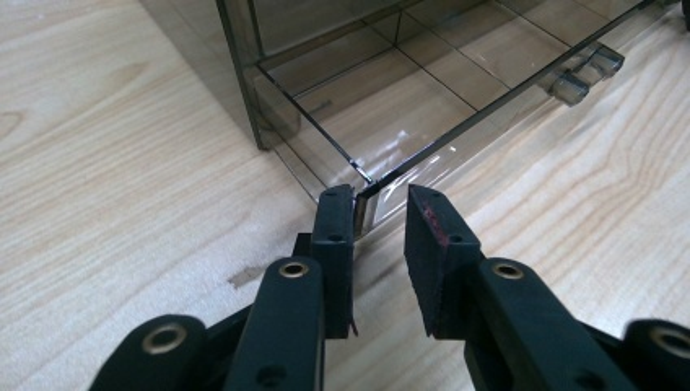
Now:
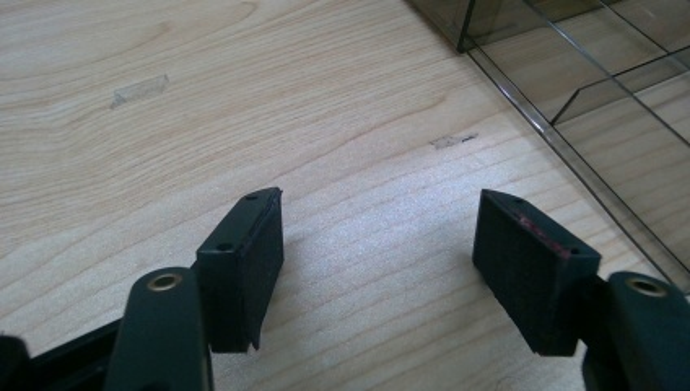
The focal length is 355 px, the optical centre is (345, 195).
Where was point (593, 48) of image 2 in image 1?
[412, 118]
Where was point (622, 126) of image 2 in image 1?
hidden
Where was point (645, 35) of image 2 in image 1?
[462, 95]
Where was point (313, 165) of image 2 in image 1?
[78, 346]
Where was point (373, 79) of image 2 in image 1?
[165, 201]
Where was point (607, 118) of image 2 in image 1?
hidden
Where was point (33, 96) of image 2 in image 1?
out of view
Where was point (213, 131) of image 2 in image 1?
out of view
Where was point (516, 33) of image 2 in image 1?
[330, 114]
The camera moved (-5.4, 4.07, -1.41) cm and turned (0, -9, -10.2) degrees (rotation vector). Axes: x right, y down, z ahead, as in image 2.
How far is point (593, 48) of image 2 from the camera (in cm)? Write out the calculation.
Match in image 1: (412, 118)
Lens distortion: small
With the camera's turn undone = (412, 118) rotated by (0, 9, 10.2) degrees = (485, 133)
Parallax in x = 485 − 593 = -108 px
Pixels from centre = 485 − 345 = 140 px
Depth = (focal length × move right − pixels from centre × move ahead) ÷ parallax = (355 × (-5.4) − 140 × (-1.41)) ÷ (-108) = (-1917 − (-197.4)) ÷ (-108) = -1719.6 ÷ (-108) = 15.9 cm
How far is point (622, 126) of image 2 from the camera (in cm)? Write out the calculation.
Match in image 1: hidden, so can't triangulate
Depth by eye ≈ 13.3 cm
